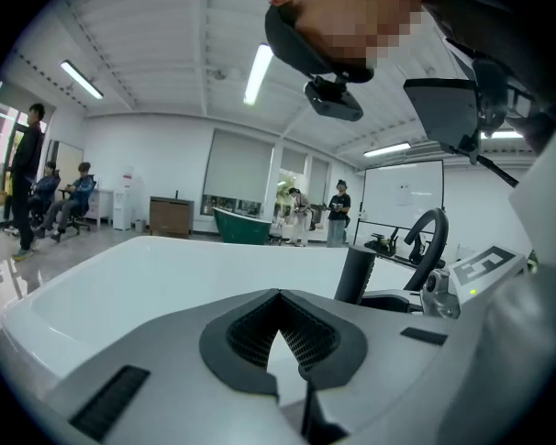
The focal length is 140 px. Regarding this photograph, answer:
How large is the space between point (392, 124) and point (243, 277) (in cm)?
358.0

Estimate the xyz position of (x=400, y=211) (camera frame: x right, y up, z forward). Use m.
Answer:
(1.585, 0.144, 1.449)

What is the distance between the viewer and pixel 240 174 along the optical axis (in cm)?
315.8

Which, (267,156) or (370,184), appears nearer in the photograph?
(370,184)

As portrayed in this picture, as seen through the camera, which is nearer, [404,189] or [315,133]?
[404,189]

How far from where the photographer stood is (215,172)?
2.908 metres

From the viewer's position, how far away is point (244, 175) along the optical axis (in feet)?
10.473

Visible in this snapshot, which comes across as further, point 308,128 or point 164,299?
point 308,128

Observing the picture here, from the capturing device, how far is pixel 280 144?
3.316m

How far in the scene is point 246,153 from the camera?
3111mm

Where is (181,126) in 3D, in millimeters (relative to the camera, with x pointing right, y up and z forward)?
(-2156, 2159, 2343)

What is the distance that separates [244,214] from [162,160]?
2.272 m

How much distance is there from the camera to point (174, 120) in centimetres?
224.9

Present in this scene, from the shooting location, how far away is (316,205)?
4042mm

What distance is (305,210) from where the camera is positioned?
292.5 centimetres

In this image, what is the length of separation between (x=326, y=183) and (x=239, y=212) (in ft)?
8.831

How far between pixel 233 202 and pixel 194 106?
7.824 ft
